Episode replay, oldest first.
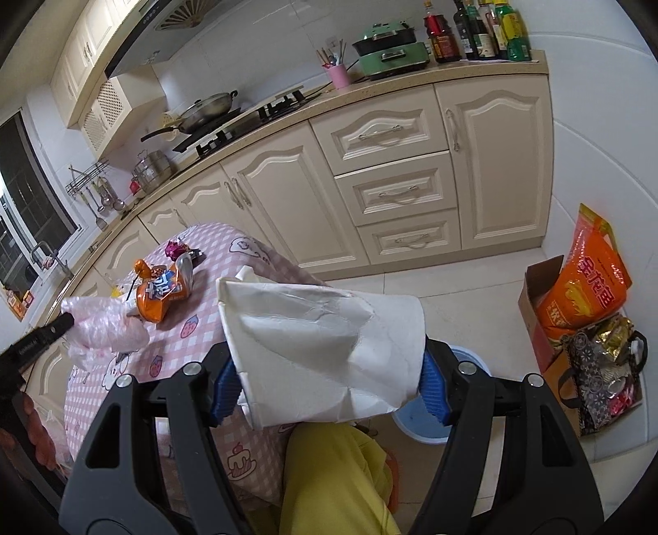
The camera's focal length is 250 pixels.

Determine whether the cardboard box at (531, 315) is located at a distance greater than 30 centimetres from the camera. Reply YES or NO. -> YES
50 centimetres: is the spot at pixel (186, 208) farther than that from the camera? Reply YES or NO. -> YES
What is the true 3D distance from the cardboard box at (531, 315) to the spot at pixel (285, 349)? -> Approx. 83.5 centimetres
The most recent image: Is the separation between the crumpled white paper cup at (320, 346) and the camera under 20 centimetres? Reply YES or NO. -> YES
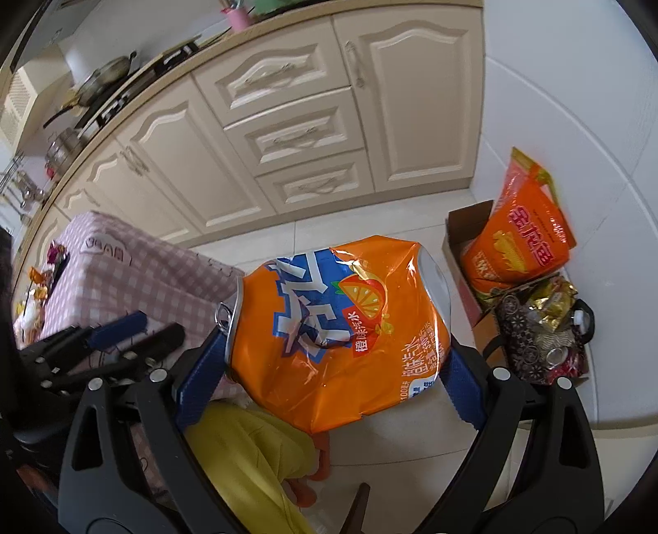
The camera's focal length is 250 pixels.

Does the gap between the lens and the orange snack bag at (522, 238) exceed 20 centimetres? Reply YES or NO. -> YES
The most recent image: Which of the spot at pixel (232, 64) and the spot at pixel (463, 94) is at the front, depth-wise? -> The spot at pixel (232, 64)
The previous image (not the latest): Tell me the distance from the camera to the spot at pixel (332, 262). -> Approx. 116.4 centimetres
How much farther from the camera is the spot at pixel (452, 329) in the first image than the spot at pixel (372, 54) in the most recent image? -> 32.5 centimetres
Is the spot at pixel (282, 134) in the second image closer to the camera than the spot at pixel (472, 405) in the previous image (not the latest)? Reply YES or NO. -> NO
